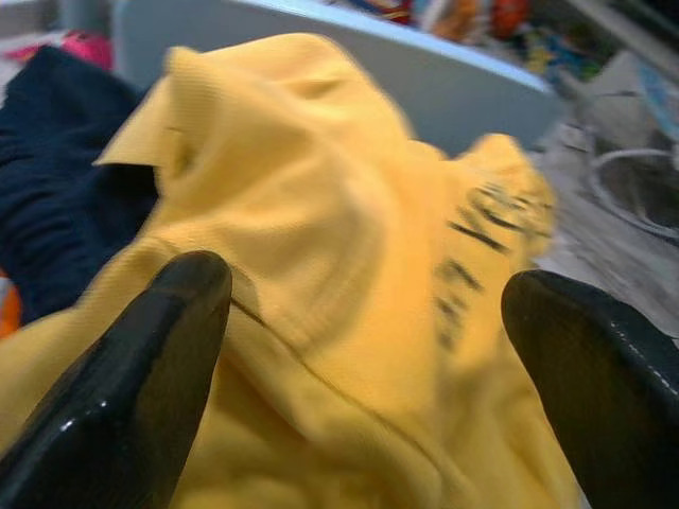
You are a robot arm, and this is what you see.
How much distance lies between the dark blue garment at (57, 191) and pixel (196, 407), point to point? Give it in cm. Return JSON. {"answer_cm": 12.0}
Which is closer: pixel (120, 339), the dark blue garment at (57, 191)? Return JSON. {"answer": "pixel (120, 339)"}
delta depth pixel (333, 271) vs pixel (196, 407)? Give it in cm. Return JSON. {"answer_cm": 3.3}
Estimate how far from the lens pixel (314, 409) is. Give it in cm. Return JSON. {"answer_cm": 9.9}
